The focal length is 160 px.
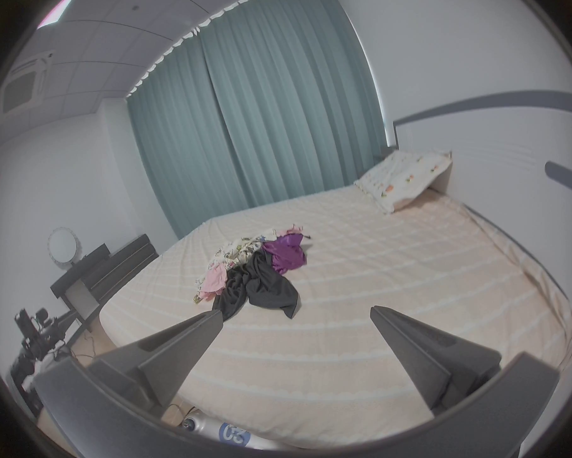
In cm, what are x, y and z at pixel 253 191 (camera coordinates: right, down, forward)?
(-37.8, -43.9, 187.2)

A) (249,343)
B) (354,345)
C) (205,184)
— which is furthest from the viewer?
(205,184)

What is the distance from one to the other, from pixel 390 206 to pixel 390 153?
32.95 inches

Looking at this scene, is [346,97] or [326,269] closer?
[326,269]

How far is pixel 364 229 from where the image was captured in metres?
0.631

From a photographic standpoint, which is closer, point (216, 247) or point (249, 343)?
point (249, 343)

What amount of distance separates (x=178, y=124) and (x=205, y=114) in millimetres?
479

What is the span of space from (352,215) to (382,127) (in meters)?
1.195

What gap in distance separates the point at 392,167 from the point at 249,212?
3.984 feet

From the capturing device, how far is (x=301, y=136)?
1491mm

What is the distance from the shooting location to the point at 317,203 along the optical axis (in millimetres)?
1109

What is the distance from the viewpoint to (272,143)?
1580 mm

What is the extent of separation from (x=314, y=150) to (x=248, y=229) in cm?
105.9

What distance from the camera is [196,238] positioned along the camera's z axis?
1.274m

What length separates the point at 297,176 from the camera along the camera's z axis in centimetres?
168.5

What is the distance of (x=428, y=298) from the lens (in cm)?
27.5

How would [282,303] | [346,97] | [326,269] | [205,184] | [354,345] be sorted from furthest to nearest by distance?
[205,184] > [346,97] > [326,269] > [282,303] > [354,345]

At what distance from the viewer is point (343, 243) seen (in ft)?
1.950

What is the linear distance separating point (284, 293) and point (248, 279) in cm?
14.8

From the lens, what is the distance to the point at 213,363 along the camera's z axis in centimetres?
30.8

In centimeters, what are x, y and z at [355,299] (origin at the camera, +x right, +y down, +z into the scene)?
(17.2, 17.4, 36.4)

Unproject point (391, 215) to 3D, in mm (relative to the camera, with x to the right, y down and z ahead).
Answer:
(465, -58, 639)
